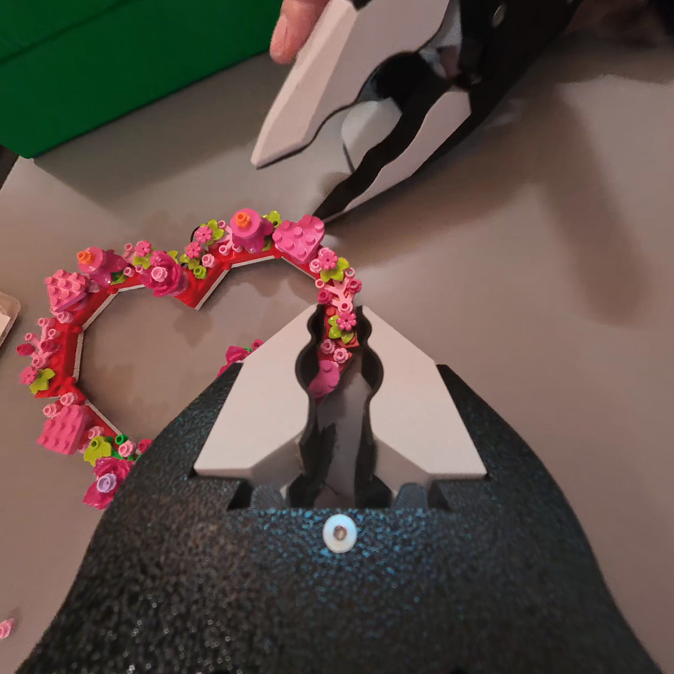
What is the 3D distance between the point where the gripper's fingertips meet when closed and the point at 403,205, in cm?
8.0

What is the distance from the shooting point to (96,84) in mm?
189

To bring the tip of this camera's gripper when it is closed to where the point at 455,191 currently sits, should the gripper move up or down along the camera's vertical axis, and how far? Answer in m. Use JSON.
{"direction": "up", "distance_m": 0.073}

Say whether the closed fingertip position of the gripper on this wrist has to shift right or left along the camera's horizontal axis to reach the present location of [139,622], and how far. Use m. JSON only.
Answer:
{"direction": "left", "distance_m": 0.028}

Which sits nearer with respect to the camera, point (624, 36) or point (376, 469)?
point (376, 469)

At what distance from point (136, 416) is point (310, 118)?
0.179 metres

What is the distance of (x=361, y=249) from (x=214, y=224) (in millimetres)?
88

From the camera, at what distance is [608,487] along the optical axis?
0.131 metres

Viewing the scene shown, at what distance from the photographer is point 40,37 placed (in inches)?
6.27

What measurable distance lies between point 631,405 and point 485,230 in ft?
0.373

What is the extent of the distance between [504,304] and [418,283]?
0.154 feet

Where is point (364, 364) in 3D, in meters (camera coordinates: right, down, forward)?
(0.010, 0.010, 0.106)

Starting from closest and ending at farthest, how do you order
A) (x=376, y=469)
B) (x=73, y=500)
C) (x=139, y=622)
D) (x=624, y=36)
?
(x=139, y=622) → (x=376, y=469) → (x=73, y=500) → (x=624, y=36)

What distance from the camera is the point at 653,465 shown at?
13.1 cm

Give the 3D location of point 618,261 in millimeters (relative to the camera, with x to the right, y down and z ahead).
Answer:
(151, -41, 152)

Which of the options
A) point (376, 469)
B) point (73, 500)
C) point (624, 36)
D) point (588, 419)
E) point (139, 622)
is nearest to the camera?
point (139, 622)

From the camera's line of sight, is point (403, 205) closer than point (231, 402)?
No

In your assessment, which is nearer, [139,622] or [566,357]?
[139,622]

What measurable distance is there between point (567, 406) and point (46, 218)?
0.351 metres

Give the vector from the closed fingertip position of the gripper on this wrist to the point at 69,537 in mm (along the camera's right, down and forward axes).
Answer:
(-147, 125, 3)

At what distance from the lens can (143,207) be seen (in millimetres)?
196

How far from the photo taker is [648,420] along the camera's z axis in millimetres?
135

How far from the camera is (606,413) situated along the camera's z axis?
138 mm

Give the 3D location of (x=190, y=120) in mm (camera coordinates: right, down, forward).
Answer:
(-107, -159, 207)

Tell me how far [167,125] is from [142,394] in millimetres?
194

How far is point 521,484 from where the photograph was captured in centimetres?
6.1

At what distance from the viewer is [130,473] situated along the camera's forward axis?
0.205 feet
